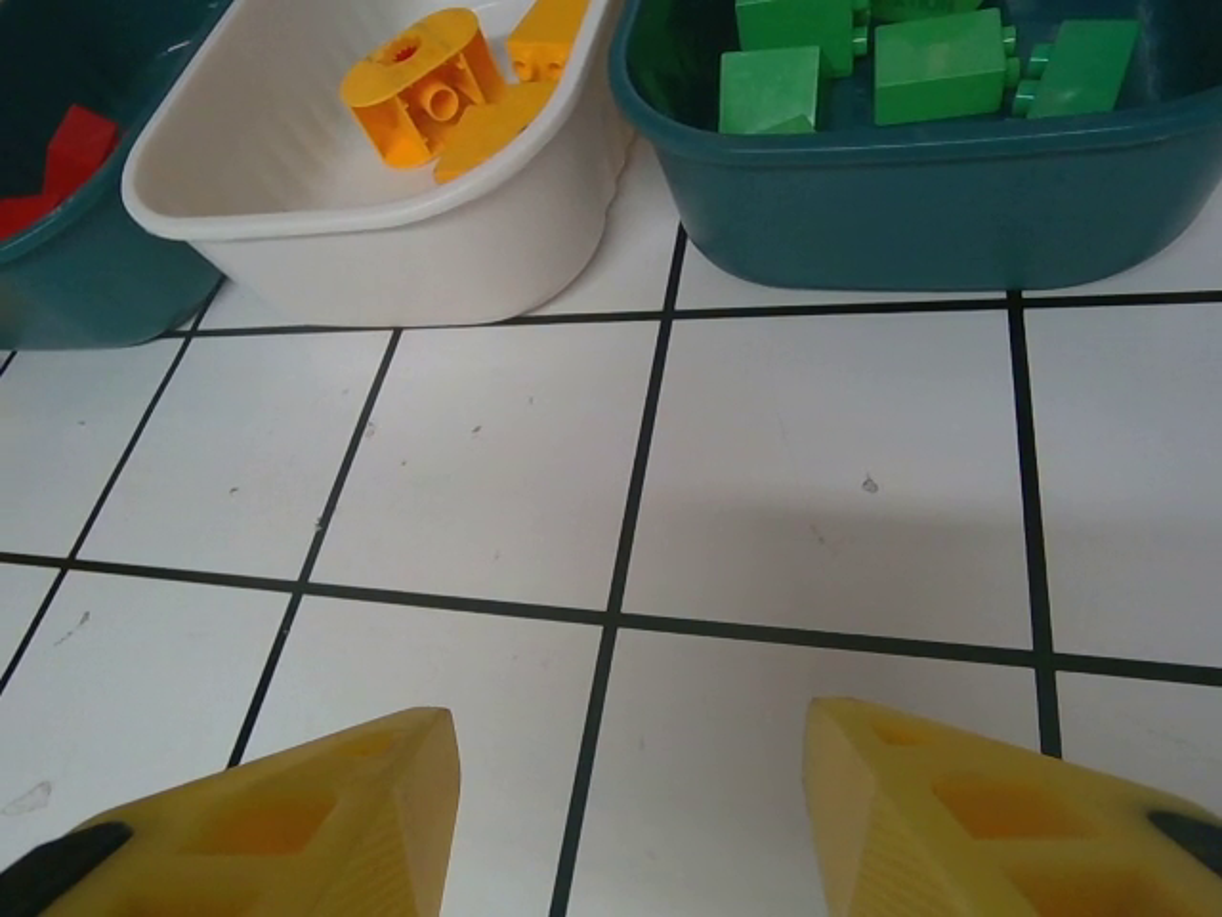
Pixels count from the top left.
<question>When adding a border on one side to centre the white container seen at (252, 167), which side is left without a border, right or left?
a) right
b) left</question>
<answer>a) right</answer>
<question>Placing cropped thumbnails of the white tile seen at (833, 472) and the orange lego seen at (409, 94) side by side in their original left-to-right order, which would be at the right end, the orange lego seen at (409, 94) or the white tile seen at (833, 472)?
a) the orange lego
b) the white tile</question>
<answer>b) the white tile</answer>
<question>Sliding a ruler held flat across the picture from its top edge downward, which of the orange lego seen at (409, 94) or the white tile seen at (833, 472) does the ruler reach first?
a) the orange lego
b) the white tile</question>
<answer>a) the orange lego</answer>
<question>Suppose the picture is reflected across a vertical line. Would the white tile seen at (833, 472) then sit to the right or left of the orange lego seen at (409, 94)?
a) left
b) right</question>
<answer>a) left</answer>
